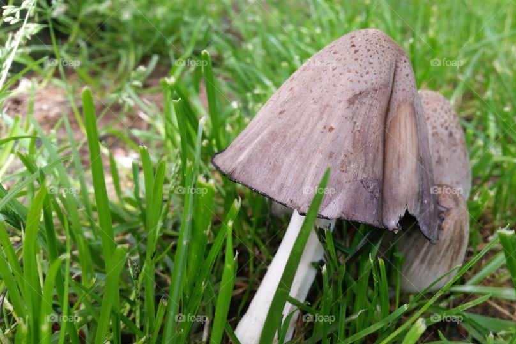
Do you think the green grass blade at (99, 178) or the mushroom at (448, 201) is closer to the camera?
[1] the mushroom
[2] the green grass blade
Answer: [2]
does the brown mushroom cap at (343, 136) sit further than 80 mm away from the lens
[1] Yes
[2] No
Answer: [1]
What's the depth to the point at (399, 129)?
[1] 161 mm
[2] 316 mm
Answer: [1]
